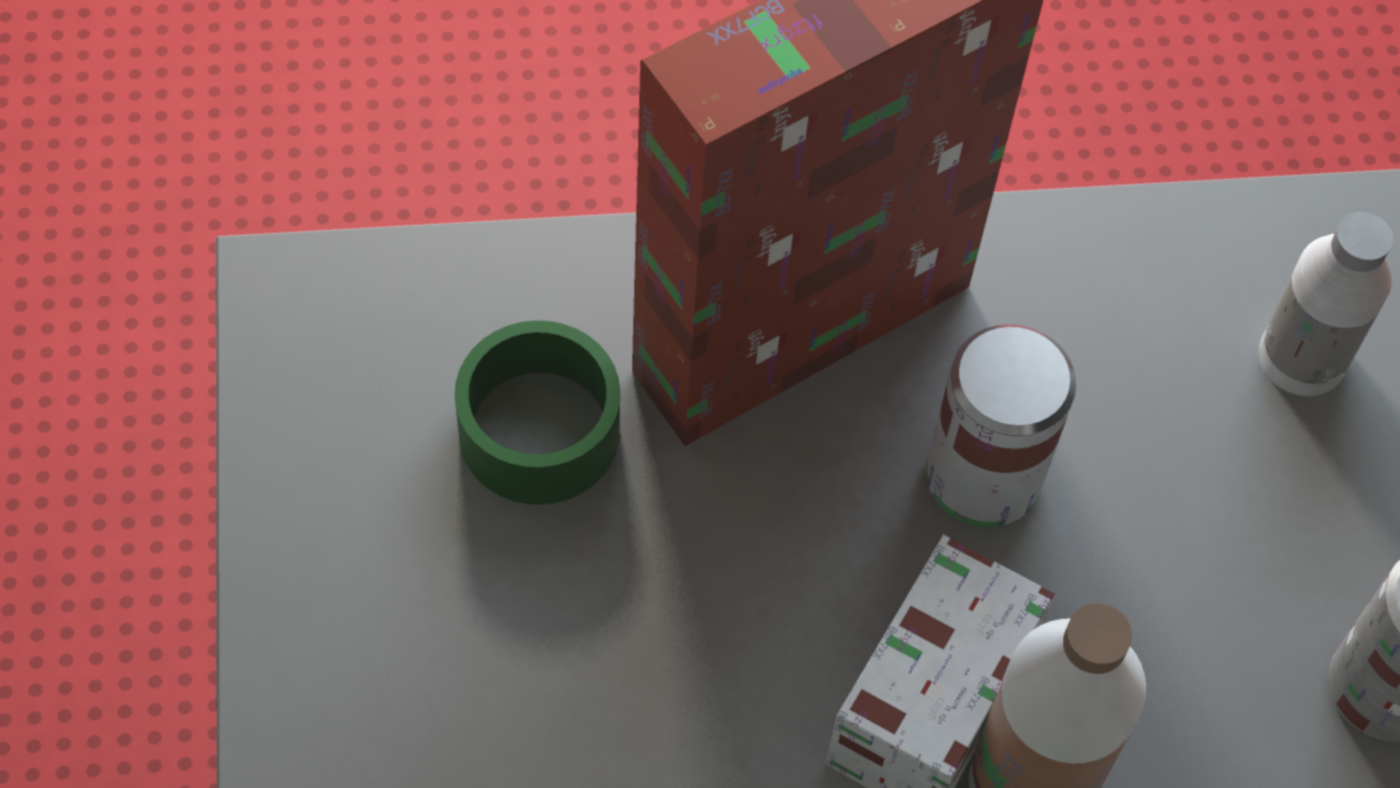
Q1. camera to the point at x=356, y=29 longer than camera to the box near x=936, y=673? Answer yes or no.
A1. yes

Q2. distance camera the bottle near x=1328, y=306
A2. approximately 1.38 metres

Q3. At what distance from the camera does the point at x=592, y=525 appear?
A3. approximately 1.41 metres

Q4. Any idea how far the box near x=936, y=673 is from the bottle near x=1328, y=306?
A4. approximately 0.30 metres

